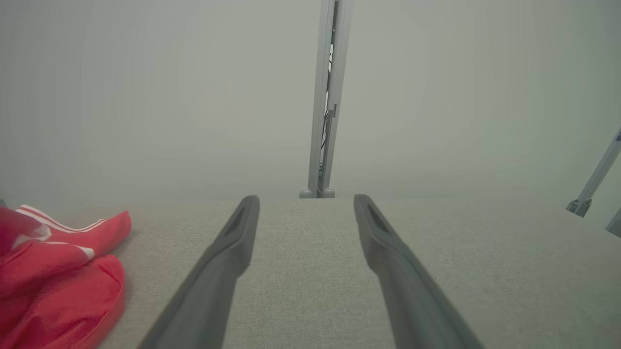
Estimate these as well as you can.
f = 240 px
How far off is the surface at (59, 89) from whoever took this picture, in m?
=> 0.55
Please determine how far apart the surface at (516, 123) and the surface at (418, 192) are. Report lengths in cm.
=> 36
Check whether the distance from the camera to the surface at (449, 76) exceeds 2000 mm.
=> no
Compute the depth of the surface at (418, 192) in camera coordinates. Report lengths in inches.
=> 32
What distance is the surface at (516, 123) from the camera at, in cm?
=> 72
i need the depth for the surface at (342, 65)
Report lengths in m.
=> 0.62
